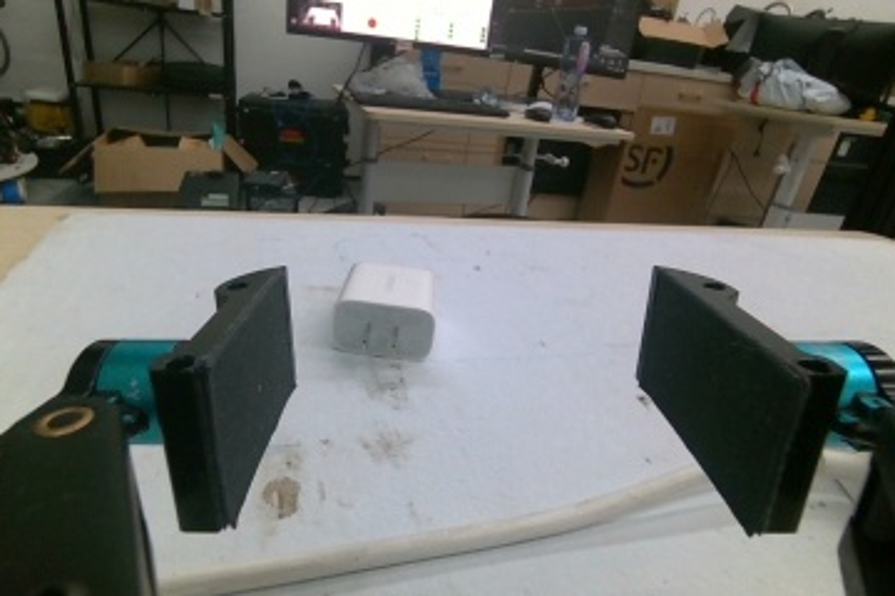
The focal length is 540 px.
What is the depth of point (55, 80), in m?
2.590
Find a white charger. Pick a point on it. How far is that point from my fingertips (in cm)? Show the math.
Where the fingertips would meet: pixel (468, 307), depth ≈ 11.2 cm
White charger: pixel (386, 309), depth ≈ 24.5 cm
Forward = object depth - fingertip depth = 24.5 - 11.2 = 13.3 cm
Right of the fingertips ≈ -2.5 cm
Down from the fingertips ≈ 0.3 cm
Total distance = sqrt(forward^2 + right^2 + down^2) = sqrt(13.3^2 + (-2.5)^2 + 0.3^2) = 13.5 cm
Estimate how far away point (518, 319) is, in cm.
31.0
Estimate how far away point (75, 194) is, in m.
2.415
